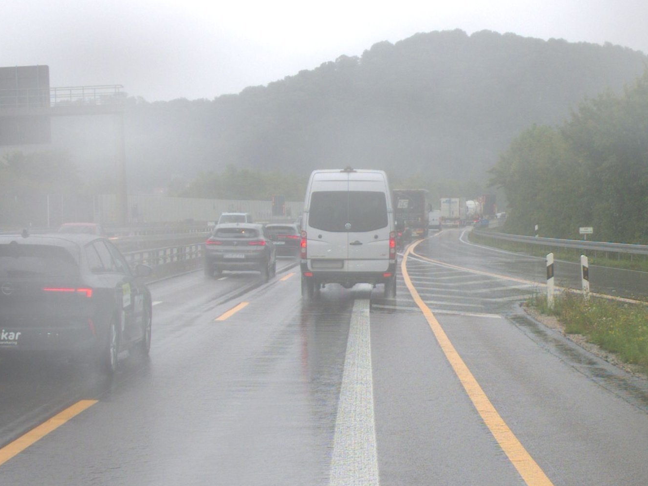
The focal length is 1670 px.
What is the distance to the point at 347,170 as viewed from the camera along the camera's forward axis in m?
33.3

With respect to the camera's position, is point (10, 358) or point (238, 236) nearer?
point (10, 358)

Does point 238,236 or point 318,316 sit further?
point 238,236

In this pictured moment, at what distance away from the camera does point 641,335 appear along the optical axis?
20.5 m

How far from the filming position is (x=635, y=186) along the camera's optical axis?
73.5 meters

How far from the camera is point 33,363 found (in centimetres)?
1538

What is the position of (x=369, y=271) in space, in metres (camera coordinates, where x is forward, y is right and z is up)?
(33.15, 0.90, -0.58)

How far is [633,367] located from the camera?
18424 mm

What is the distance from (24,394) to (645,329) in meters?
8.94

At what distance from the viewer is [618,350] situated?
20.7 metres

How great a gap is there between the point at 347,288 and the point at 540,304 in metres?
3.91

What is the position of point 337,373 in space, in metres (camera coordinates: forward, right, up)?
(33.24, 0.27, -2.59)

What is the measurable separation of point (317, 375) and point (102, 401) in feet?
58.9

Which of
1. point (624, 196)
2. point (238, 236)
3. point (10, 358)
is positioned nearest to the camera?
point (10, 358)

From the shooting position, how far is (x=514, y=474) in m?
10.2

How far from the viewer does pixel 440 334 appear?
912 inches

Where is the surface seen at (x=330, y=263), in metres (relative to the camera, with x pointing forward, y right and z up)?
(33.13, 0.12, -0.40)

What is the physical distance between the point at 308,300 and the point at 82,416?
59.8 feet

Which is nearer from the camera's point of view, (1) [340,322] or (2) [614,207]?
(1) [340,322]

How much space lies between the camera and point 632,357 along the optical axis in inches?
769

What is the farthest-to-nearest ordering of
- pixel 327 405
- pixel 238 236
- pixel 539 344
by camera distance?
pixel 238 236, pixel 327 405, pixel 539 344

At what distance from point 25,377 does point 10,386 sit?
16cm

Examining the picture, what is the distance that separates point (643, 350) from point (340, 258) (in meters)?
14.4
